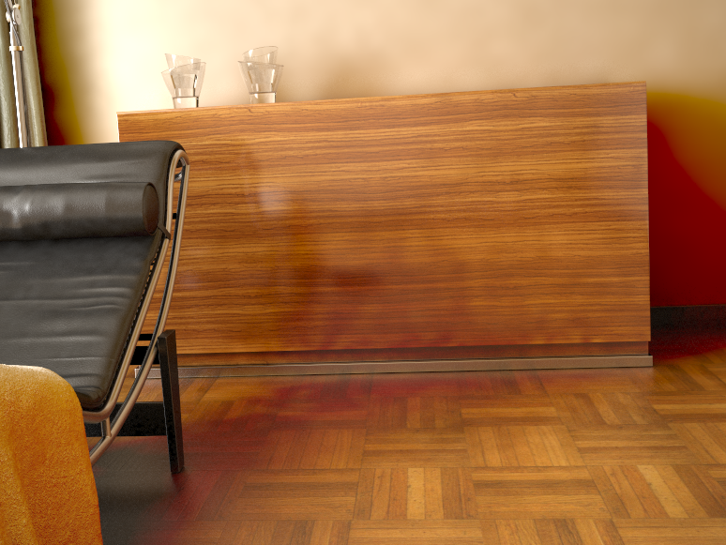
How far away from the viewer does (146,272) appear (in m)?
1.92

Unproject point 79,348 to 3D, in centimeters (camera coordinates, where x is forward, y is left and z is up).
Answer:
(173, 59, -16)

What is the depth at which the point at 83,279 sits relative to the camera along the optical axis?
6.24 ft

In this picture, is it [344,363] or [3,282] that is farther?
[344,363]

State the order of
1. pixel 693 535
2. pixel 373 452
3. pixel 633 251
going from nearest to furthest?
pixel 693 535 < pixel 373 452 < pixel 633 251

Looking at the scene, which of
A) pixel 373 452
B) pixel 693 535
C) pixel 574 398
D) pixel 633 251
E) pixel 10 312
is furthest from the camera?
pixel 633 251

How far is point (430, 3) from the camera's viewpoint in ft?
9.66

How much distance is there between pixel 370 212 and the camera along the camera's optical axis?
2.65 m

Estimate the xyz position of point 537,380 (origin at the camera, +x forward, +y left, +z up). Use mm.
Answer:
(2607, -537, -329)

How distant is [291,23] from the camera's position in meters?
2.99

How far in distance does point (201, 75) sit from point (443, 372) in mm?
1275

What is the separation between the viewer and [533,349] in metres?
2.72

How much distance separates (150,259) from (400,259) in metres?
0.95

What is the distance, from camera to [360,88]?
3.01 m

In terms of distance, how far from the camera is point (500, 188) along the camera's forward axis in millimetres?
2611

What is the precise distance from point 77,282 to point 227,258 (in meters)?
0.84

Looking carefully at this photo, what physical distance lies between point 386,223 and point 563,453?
0.94 m

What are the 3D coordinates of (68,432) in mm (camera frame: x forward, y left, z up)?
(1372, 486, -264)

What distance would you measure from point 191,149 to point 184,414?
838 mm

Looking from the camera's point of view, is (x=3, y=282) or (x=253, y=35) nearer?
(x=3, y=282)

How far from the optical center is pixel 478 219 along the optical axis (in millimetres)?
2633

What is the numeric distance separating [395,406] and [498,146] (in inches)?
33.9

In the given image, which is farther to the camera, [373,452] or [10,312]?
[373,452]
